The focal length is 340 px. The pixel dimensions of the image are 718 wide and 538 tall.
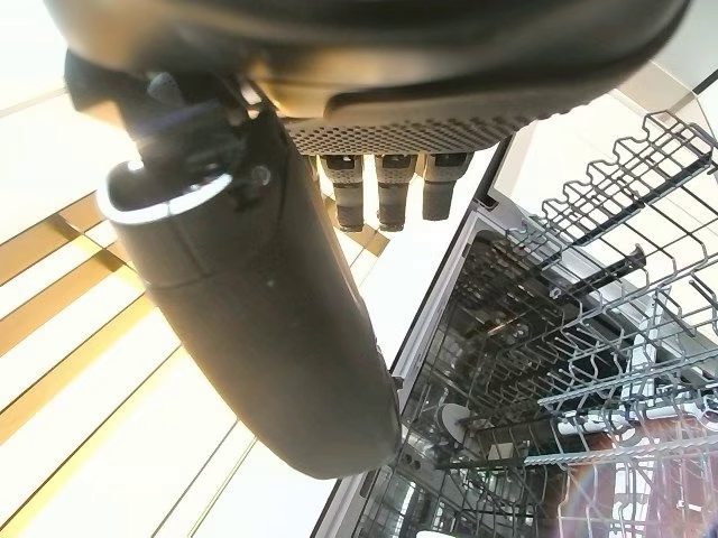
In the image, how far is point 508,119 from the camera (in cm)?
6.9

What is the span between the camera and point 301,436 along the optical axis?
8.1 cm

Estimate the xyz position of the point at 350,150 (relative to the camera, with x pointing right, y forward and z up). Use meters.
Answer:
(-0.002, 0.086, 0.032)

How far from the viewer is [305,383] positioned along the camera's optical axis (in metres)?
0.072

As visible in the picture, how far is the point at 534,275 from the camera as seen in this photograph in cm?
56.2

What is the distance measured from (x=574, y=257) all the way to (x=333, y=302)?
1.944 ft

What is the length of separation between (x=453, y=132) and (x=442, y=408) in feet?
1.716

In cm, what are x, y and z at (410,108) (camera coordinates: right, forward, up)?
(0.9, 6.2, 3.1)

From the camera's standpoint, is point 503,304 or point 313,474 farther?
point 503,304

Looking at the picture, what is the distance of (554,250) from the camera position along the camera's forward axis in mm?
548

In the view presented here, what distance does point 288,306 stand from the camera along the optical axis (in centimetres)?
6.3

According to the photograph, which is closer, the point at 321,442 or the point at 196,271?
the point at 196,271

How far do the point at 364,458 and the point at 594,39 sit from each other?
10.1 centimetres

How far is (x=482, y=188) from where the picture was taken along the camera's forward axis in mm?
569

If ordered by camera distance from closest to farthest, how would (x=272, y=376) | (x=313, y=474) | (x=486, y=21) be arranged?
(x=486, y=21) < (x=272, y=376) < (x=313, y=474)

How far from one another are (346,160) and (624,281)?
1.934ft

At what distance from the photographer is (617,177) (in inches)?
18.06

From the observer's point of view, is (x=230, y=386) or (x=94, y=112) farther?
(x=230, y=386)

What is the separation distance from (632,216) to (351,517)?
502mm

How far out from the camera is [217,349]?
6.3 centimetres

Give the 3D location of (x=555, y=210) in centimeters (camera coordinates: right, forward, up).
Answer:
(29.7, 51.3, 10.2)

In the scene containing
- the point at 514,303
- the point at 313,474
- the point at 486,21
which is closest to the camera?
the point at 486,21

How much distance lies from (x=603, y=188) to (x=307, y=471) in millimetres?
555
